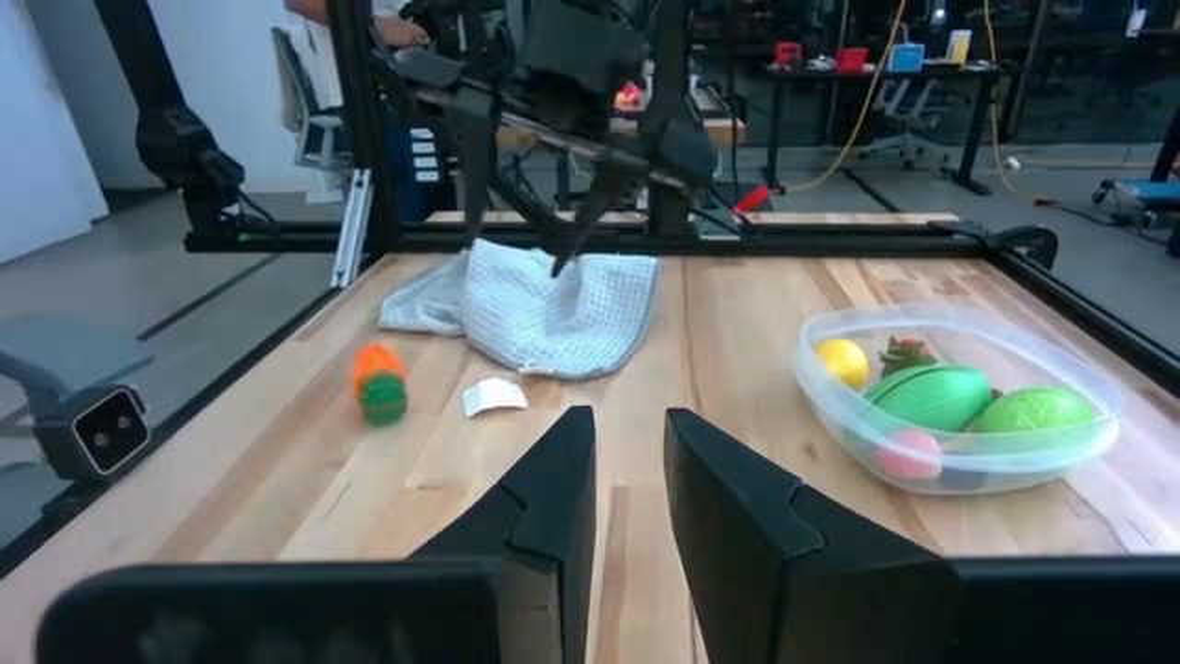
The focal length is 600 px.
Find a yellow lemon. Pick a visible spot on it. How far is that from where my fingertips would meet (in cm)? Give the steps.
Where the fingertips would meet: pixel (645, 433), depth ≈ 10.9 cm
Yellow lemon: pixel (843, 360), depth ≈ 41.0 cm
Ahead = object depth - fingertip depth = 41.0 - 10.9 = 30.1 cm
Right of the fingertips ≈ 16.5 cm
Down from the fingertips ≈ 0.2 cm
Total distance = sqrt(ahead^2 + right^2 + down^2) = sqrt(30.1^2 + 16.5^2 + 0.2^2) = 34.3 cm
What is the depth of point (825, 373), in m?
0.386
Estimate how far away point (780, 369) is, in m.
0.486
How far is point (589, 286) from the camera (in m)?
0.557
